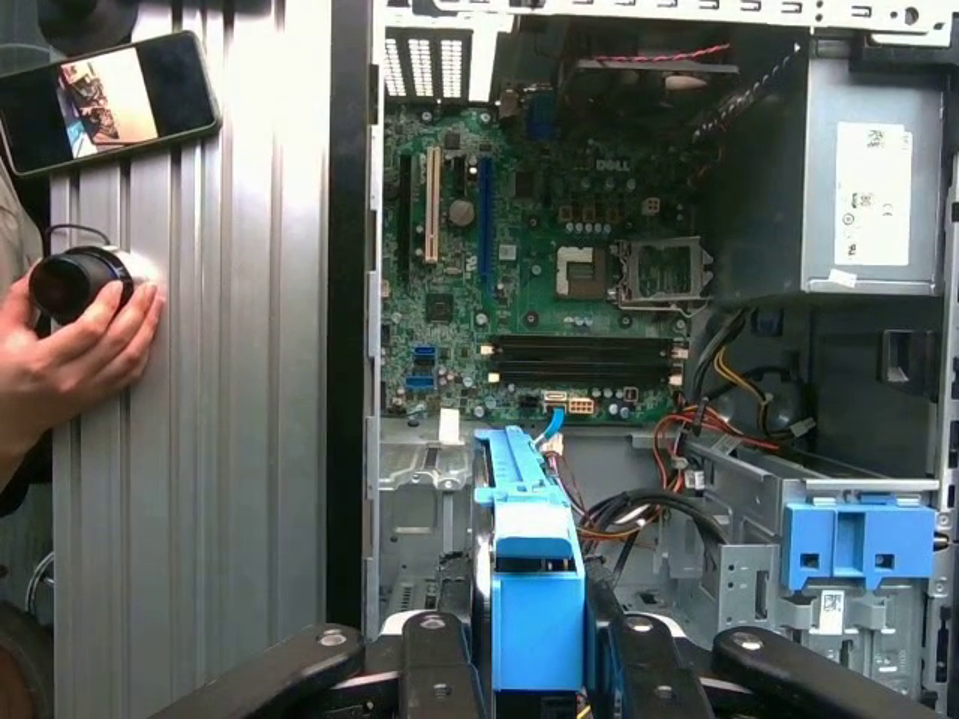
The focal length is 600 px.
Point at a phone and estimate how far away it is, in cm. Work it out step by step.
Pixel: (111, 104)
Endpoints: (93, 54), (118, 156)
Apparent size = sqrt((118 - 93)^2 + (156 - 54)^2) = 105 px
Actual size ≈ 7.9 cm
Depth = focal length * actual size / apparent size = 600 * 7.9 / 105 = 45.1 cm
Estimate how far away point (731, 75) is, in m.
0.324
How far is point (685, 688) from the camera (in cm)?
8.8
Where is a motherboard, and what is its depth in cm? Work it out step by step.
Pixel: (547, 276)
Endpoints: (543, 417), (548, 121)
Apparent size = sqrt((548 - 543)^2 + (417 - 121)^2) = 296 px
Actual size ≈ 22.7 cm
Depth = focal length * actual size / apparent size = 600 * 22.7 / 296 = 46.0 cm
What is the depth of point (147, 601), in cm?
47.2
